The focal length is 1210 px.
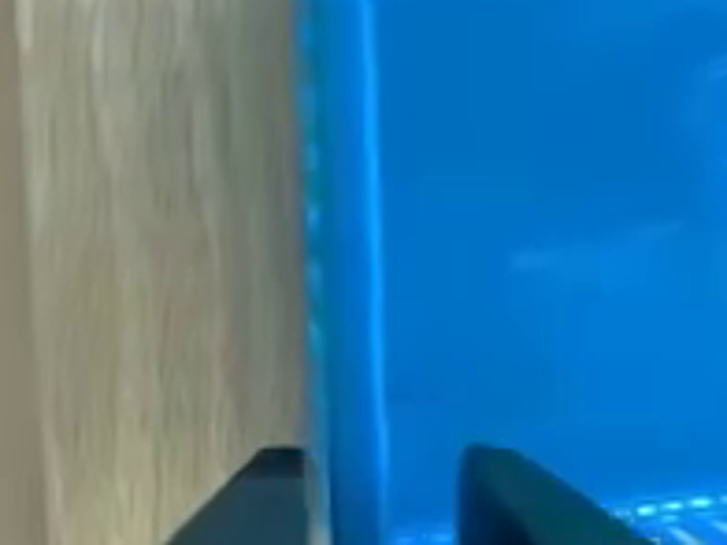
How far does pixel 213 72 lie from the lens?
160 millimetres

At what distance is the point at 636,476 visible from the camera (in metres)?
0.208

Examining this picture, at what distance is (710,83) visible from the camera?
8.12 inches

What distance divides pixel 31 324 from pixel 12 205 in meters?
0.020

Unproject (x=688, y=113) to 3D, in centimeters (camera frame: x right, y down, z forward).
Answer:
(5.4, -2.7, 20.6)

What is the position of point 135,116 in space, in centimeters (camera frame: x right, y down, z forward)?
(-3.0, -2.1, 16.0)

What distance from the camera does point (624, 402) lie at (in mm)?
207

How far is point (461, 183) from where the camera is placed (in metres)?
0.198

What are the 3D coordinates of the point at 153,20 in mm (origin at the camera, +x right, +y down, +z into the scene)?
(-28, -33, 160)

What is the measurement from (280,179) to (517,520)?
8.2 centimetres

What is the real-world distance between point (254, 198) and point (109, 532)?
0.161ft

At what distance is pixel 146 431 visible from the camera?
160 millimetres

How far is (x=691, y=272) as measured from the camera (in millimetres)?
208

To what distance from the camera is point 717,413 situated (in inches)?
8.32

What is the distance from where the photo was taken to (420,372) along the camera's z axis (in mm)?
198
